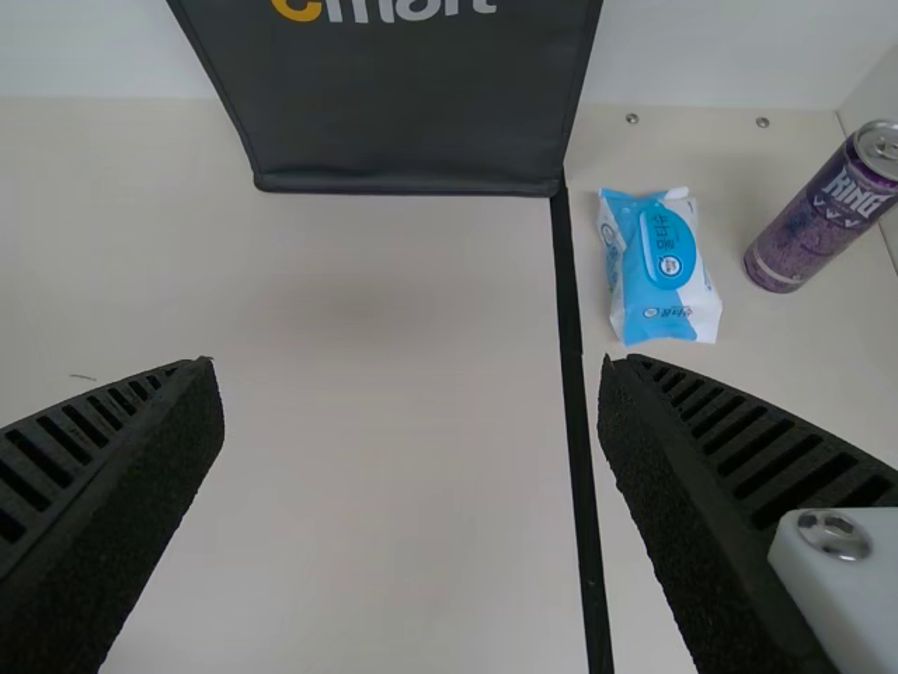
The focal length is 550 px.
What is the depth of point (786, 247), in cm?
45.2
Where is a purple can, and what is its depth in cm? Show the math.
Pixel: (821, 219)
Edges: (805, 184), (862, 235)
Size in the image = √((862 − 805)² + (235 − 184)²) = 76 px
Real size ≈ 5.5 cm
Depth = focal length × real size / size in the image = 550 × 5.5 / 76 = 39.8 cm
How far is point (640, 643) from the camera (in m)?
0.379
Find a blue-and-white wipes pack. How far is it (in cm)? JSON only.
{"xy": [662, 267], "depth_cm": 44.3}
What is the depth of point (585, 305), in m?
0.490
